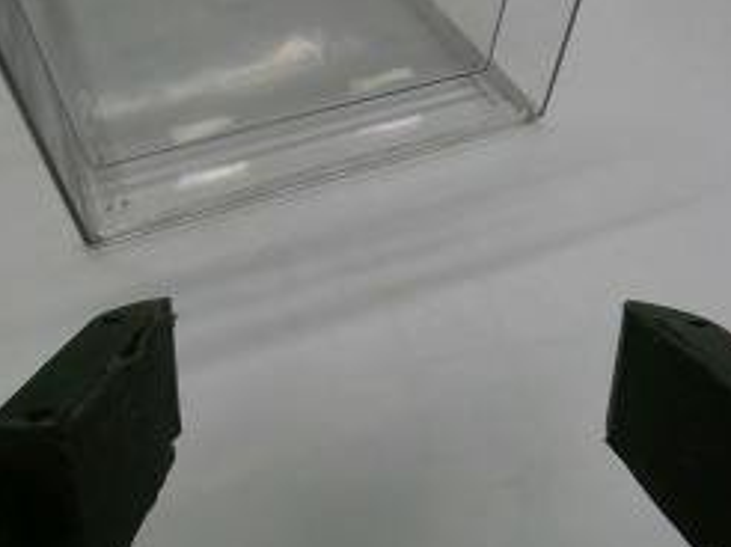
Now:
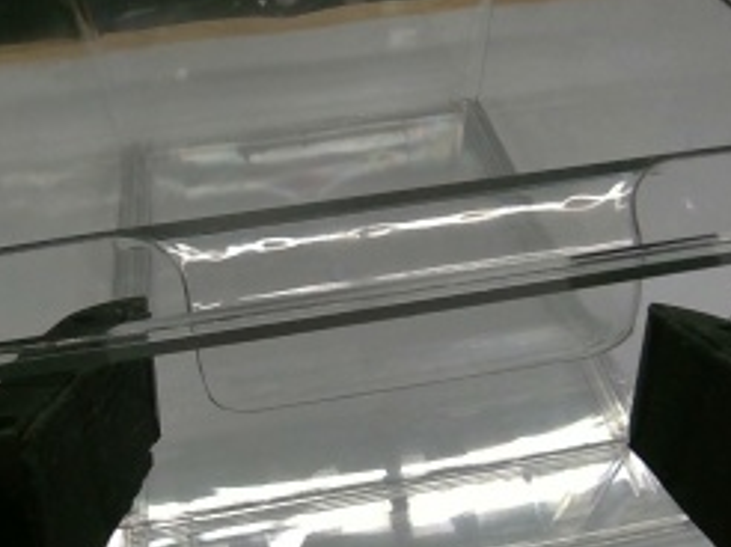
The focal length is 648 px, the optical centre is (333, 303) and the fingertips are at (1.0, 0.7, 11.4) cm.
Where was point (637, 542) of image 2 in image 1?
[494, 131]
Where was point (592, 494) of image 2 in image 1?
[459, 110]
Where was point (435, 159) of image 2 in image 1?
out of view
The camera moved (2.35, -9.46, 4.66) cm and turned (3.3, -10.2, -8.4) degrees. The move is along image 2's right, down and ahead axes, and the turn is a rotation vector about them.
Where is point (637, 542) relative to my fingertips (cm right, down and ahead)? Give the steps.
Match in image 1: (494, 131)
Lens distortion: small
Corrected for the turn = (494, 131) rotated by (-3.3, 10.2, 8.4) degrees = (643, 196)
Parallax in y = 196 - 542 = -346 px
Pixels from centre = 196 - 303 = -107 px
Depth = (focal length * move down - pixels from centre * move ahead) / parallax = (648 * (-9.46) - (-107) * 4.66) / (-346) = (-6130.08 - (-498.62)) / (-346) = -5631.46 / (-346) = 16.3 cm
Right of the camera = (x - centre x) * depth / focal length = (637 - 333) * 16.3 / 648 = 7.6 cm
Down from the camera = (y - centre y) * depth / focal length = (542 - 303) * 16.3 / 648 = 6.0 cm
From the fingertips = (right, down, depth) - fingertips = (7.6, 6.0, 16.3) - (1.0, 0.7, 11.4) = (6.6, 5.3, 4.9) cm
Between the fingers? no
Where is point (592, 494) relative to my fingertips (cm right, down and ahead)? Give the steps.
Match in image 1: (459, 110)
Lens distortion: small
Corrected for the turn = (459, 110) rotated by (-3.3, 10.2, 8.4) degrees = (607, 170)
Parallax in y = 170 - 494 = -324 px
Pixels from centre = 170 - 303 = -133 px
Depth = (focal length * move down - pixels from centre * move ahead) / parallax = (648 * (-9.46) - (-133) * 4.66) / (-324) = (-6130.08 - (-619.78)) / (-324) = -5510.3 / (-324) = 17.0 cm
Right of the camera = (x - centre x) * depth / focal length = (592 - 333) * 17.0 / 648 = 6.8 cm
Down from the camera = (y - centre y) * depth / focal length = (494 - 303) * 17.0 / 648 = 5.0 cm
From the fingertips = (right, down, depth) - fingertips = (6.8, 5.0, 17.0) - (1.0, 0.7, 11.4) = (5.8, 4.3, 5.6) cm
Between the fingers? no
